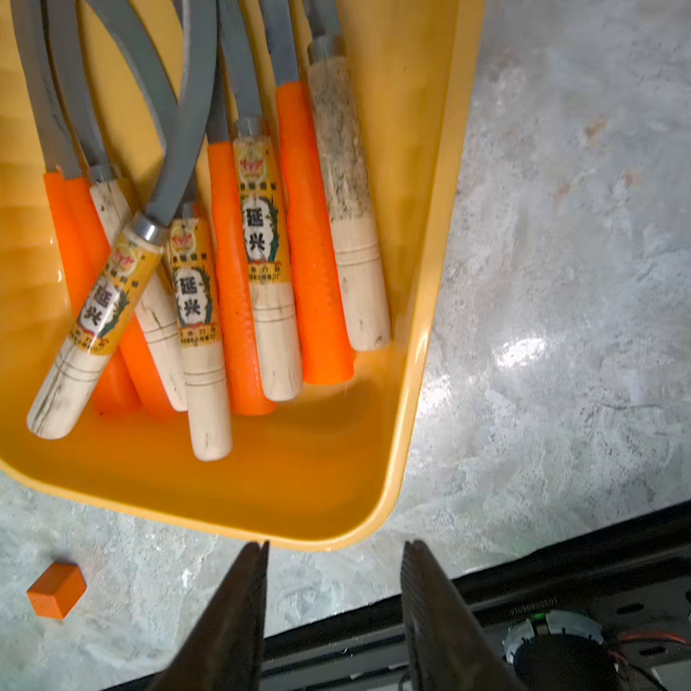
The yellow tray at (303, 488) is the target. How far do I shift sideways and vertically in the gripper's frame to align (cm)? It's 1.5 cm to the left and 8.1 cm down.
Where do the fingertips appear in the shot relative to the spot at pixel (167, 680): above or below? The fingertips appear above the spot at pixel (167, 680) in the shot.
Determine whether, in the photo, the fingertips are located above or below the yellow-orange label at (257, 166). The fingertips appear below the yellow-orange label at (257, 166) in the photo.
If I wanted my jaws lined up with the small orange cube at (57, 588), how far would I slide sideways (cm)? Close to 24.2 cm to the left.
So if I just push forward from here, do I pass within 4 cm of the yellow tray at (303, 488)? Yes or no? no
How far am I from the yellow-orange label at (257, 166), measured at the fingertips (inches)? 6.4 in, roughly.
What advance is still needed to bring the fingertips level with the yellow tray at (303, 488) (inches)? 4.0 in.
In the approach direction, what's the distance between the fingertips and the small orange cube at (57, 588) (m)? 0.151 m ahead.
